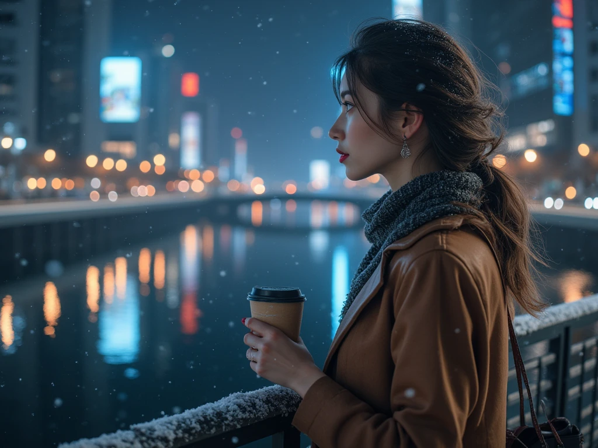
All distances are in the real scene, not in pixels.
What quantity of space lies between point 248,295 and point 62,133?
3097 inches

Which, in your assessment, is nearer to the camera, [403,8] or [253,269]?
[403,8]

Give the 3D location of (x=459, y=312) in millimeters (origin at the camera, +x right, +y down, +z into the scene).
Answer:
(308, 170, 1007)

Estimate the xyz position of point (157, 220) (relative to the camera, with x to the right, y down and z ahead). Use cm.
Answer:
(-1198, -32, 4453)

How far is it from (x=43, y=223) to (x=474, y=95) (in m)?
27.4

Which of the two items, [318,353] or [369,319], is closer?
[369,319]

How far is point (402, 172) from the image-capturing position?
4.61 ft

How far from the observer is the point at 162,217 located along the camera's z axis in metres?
45.2

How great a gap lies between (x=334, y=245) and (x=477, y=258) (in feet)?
144

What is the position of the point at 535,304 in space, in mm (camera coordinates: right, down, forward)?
(725, 248, 1605)

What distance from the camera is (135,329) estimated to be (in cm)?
1775

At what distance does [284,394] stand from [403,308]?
495 millimetres

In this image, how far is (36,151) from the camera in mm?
53562

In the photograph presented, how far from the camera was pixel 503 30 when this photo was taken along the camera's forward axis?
59812 mm

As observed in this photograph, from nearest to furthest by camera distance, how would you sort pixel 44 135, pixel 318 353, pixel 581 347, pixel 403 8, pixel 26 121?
pixel 403 8
pixel 581 347
pixel 318 353
pixel 26 121
pixel 44 135

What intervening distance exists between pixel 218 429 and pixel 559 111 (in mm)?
50735

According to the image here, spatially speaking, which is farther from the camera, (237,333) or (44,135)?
(44,135)

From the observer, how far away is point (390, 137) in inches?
53.2

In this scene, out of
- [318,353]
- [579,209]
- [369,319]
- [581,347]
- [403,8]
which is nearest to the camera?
[369,319]

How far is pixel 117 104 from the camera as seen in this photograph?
71188 mm

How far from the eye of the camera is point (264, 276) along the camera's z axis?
2866cm

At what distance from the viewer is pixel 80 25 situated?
7600cm

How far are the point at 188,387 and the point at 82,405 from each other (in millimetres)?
2260
